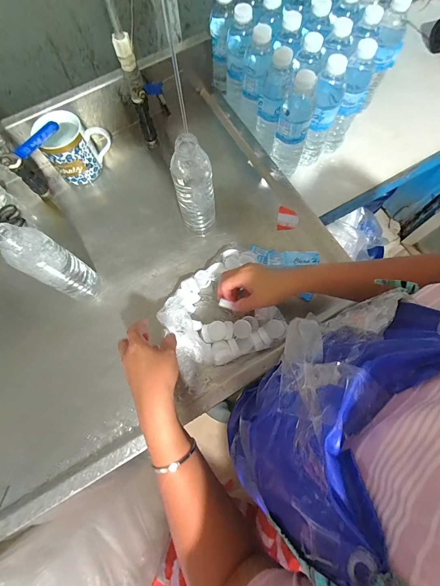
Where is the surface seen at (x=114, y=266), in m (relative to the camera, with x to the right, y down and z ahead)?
(-0.205, -0.051, 0.554)

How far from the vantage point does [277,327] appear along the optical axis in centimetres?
48.9

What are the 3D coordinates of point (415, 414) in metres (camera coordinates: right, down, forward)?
(0.126, 0.078, 0.184)

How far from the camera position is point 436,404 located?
0.18 m

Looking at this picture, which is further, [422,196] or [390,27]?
[422,196]

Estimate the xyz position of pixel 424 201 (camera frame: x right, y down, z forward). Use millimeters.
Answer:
(940, -419, 1314)

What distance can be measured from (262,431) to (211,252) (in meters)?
0.35

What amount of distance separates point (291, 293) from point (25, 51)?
0.65 m

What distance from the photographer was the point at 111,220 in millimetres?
614

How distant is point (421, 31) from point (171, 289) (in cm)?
93.2

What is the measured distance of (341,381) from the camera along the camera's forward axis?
0.21m

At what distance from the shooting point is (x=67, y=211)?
649 millimetres

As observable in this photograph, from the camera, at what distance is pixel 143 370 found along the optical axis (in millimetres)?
350

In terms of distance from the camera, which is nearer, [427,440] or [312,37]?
[427,440]

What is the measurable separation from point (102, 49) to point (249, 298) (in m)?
0.58

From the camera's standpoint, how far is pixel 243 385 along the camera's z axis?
47.6cm

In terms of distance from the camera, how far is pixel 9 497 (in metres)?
0.44

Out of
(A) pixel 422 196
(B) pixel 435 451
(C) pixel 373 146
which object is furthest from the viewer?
(A) pixel 422 196

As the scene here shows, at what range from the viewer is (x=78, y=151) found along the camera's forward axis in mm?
528

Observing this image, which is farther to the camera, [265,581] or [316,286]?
[316,286]

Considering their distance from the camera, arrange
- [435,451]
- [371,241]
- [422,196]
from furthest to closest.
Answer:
[422,196], [371,241], [435,451]

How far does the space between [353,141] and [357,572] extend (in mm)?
744

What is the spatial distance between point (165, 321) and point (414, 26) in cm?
98.1
